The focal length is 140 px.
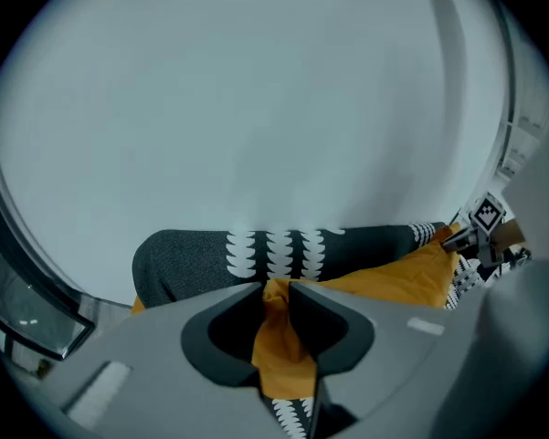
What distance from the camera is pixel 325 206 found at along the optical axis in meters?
0.284

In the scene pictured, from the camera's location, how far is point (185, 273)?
226mm

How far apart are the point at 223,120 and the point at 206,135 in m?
0.031

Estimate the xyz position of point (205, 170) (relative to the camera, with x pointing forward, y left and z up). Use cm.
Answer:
(19.4, 10.7, 7.5)

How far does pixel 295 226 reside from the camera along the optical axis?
11.65 inches

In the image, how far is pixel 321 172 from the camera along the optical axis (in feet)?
0.773

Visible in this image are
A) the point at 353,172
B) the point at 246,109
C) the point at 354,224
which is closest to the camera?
the point at 246,109

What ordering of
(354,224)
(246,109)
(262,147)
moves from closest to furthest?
(246,109)
(262,147)
(354,224)

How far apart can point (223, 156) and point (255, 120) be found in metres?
0.070

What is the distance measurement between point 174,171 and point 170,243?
0.132 meters

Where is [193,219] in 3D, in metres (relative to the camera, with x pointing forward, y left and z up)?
(0.237, 0.150, 0.000)

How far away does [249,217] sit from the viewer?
25.9 centimetres

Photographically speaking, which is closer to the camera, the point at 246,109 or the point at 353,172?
the point at 246,109

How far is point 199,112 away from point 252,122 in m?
0.074

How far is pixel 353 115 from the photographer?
0.593 feet

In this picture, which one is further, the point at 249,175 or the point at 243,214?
the point at 243,214

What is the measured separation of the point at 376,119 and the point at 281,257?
321mm

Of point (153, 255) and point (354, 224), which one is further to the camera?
point (354, 224)

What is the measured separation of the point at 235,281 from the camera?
0.240 meters

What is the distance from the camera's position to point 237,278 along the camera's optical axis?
0.786ft

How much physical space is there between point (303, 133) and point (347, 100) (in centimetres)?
9.7

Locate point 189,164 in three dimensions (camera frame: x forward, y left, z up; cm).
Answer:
(18.3, 12.8, 8.2)

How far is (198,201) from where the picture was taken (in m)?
0.220
